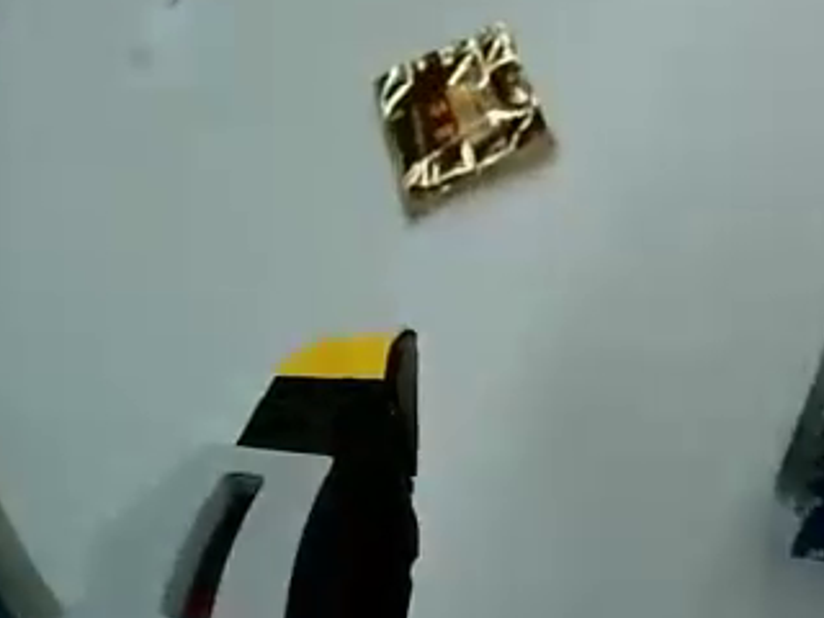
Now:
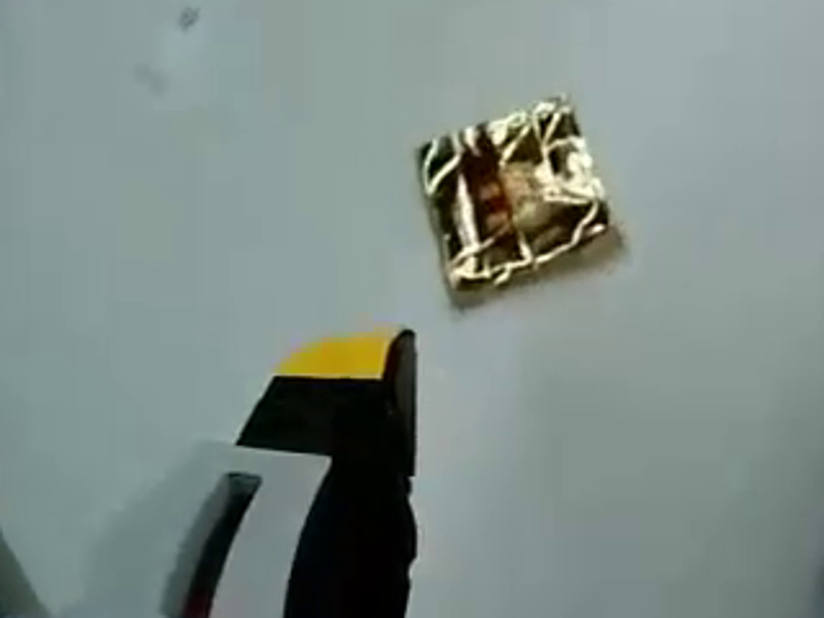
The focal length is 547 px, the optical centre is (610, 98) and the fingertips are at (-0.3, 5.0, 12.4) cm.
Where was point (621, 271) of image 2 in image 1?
[556, 171]
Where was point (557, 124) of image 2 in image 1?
[498, 48]
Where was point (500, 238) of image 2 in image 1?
[447, 149]
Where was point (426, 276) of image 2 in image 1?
[382, 191]
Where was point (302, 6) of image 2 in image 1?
out of view
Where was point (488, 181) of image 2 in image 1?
[436, 99]
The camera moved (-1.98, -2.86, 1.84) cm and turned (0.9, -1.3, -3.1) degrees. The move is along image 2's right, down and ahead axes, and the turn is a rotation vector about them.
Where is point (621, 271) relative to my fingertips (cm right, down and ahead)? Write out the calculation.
In image 1: (556, 171)
Lens distortion: small
Corrected for the turn = (556, 171) rotated by (-0.9, 1.3, 3.1) degrees = (564, 177)
Shift in y = 177 - 271 = -94 px
Pixels from centre = 177 - 98 = 79 px
Depth = (focal length · move down - pixels from centre · move ahead) / shift = (547 · (-2.86) - 79 · 1.84) / (-94) = (-1564.42 - 145.36) / (-94) = -1709.78 / (-94) = 18.2 cm
Right of the camera ≈ 0.4 cm
Down from the camera ≈ 5.9 cm
Offset = (right, down, depth) - fingertips = (0.4, 5.9, 18.2) - (-0.3, 5.0, 12.4) = (0.7, 0.9, 5.8) cm
Between the fingers? no
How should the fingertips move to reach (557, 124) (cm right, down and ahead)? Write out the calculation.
In image 1: (498, 48)
Lens distortion: small
Corrected for the turn = (498, 48) rotated by (-0.9, 1.3, 3.1) degrees = (514, 51)
Shift in y = 51 - 124 = -73 px
Pixels from centre = 51 - 98 = -47 px
Depth = (focal length · move down - pixels from centre · move ahead) / shift = (547 · (-2.86) - (-47) · 1.84) / (-73) = (-1564.42 - (-86.48)) / (-73) = -1477.94 / (-73) = 20.2 cm
Right of the camera = (x - centre x) · depth / focal length = (557 - 610) · 20.2 / 547 = -2.0 cm
Down from the camera = (y - centre y) · depth / focal length = (124 - 98) · 20.2 / 547 = 1.0 cm
Offset = (right, down, depth) - fingertips = (-2.0, 1.0, 20.2) - (-0.3, 5.0, 12.4) = (-1.7, -4.0, 7.8) cm
Between the fingers? no
